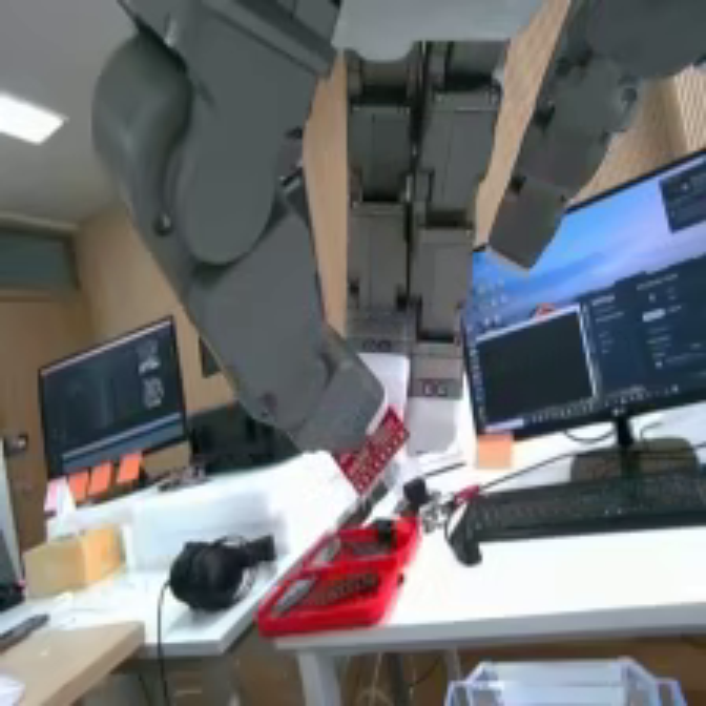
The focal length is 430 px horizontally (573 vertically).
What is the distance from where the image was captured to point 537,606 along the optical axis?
513mm

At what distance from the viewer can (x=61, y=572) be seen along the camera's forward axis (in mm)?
1162

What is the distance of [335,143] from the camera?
286.7 centimetres

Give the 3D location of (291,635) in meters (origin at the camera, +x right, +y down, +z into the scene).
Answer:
(-0.095, 0.308, 0.619)

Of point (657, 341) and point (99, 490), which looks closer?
point (657, 341)

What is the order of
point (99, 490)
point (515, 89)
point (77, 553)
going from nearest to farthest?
point (77, 553) < point (99, 490) < point (515, 89)

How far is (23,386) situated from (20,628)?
3276 mm

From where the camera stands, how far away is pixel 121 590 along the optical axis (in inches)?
42.02

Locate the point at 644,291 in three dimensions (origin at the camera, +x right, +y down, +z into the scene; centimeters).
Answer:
(52.2, -8.3, 77.9)

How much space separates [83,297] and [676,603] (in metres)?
4.614

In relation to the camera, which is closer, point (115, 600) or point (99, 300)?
point (115, 600)

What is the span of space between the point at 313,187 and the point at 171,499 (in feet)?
7.108

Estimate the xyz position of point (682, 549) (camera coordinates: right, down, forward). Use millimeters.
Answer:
(403, 185, 531)

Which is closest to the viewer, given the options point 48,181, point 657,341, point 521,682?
point 521,682

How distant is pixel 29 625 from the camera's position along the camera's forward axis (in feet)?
2.893

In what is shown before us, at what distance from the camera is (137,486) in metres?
1.445

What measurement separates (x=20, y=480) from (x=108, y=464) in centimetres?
254.3

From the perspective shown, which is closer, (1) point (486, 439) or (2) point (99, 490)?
(1) point (486, 439)

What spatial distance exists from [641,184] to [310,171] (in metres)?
2.416

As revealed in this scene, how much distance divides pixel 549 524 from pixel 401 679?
975mm

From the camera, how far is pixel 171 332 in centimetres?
145.8

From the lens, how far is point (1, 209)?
363.7 centimetres

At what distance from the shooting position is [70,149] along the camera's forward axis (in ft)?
10.718
